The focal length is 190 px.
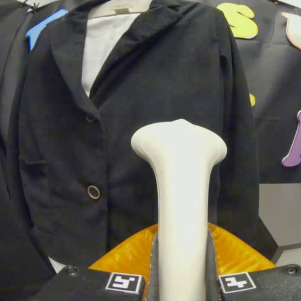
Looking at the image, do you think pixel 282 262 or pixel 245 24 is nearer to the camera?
pixel 282 262

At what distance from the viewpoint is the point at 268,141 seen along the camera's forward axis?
0.670 m

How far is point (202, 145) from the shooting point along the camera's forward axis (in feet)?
0.478

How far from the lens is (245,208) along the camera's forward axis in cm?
27.1

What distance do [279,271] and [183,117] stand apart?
0.235 meters

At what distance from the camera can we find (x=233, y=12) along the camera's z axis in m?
0.562

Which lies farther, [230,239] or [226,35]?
[226,35]

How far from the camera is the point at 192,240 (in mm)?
102

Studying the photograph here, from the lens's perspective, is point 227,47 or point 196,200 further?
point 227,47

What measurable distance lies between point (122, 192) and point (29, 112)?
0.757ft

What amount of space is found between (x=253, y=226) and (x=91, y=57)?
42.5 centimetres

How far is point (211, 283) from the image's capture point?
62 mm

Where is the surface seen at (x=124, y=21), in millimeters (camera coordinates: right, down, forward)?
(-62, -259, 258)

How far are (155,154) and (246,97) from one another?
0.752ft

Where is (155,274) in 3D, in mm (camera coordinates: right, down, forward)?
(-1, 71, 76)

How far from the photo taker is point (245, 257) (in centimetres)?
7.9

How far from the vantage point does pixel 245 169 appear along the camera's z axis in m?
0.277
